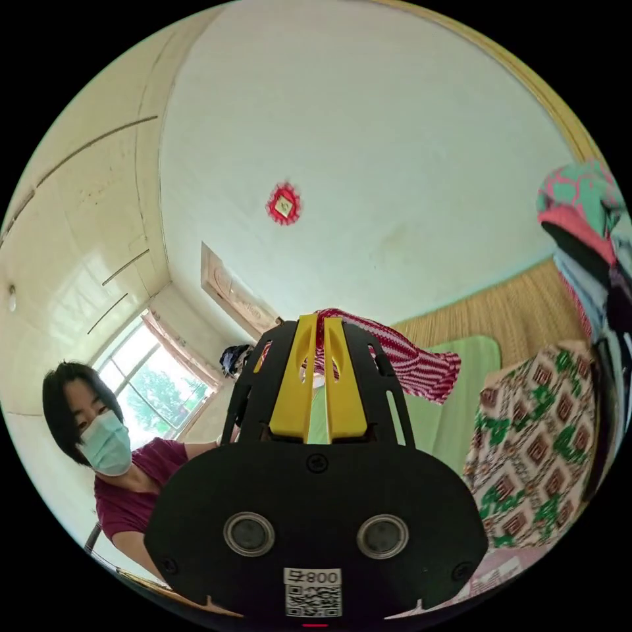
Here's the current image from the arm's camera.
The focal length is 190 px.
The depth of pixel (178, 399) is 318.9cm.
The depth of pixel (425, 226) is 84.1cm.
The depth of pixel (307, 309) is 191.2cm.
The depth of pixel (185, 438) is 289.6cm.
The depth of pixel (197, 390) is 343.1cm.
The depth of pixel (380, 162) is 70.4cm.
